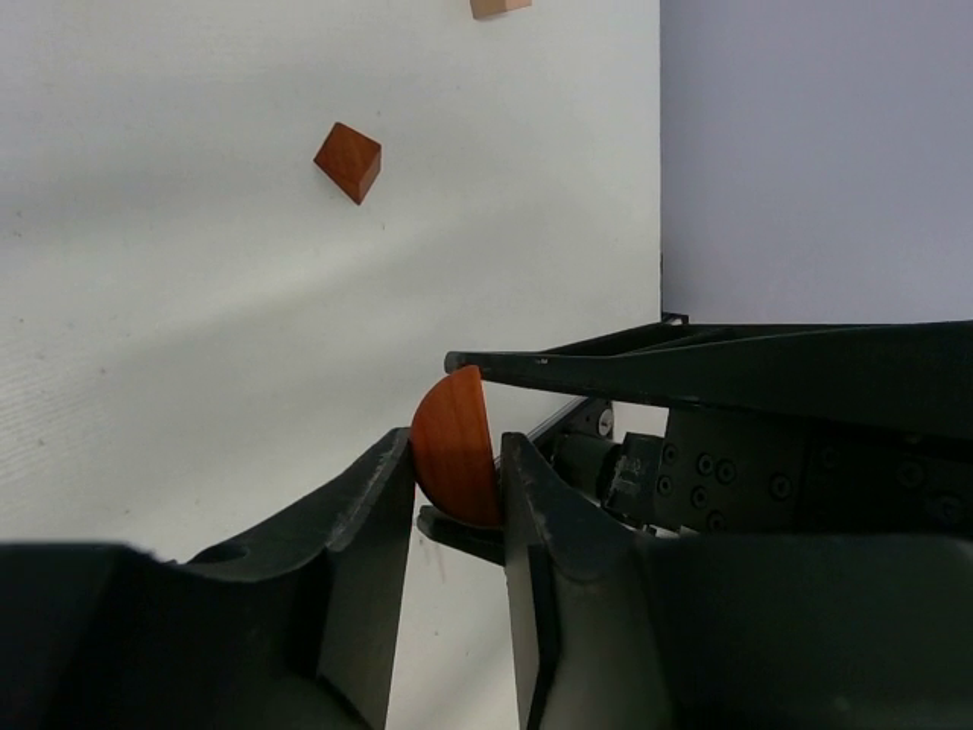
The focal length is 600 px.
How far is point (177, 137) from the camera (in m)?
0.278
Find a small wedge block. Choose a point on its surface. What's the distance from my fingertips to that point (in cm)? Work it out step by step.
Where the fingertips would meet: at (458, 443), depth ≈ 14.9 cm
Small wedge block: at (350, 158), depth ≈ 33.8 cm
Forward = object depth − fingertip depth = 33.8 − 14.9 = 18.9 cm
Right of the fingertips ≈ -6.9 cm
Down from the fingertips ≈ -14.0 cm
Distance = √(forward² + right² + down²) = √(18.9² + (-6.9)² + (-14.0)²) = 24.5 cm
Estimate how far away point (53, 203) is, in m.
0.247
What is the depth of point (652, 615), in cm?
3.7
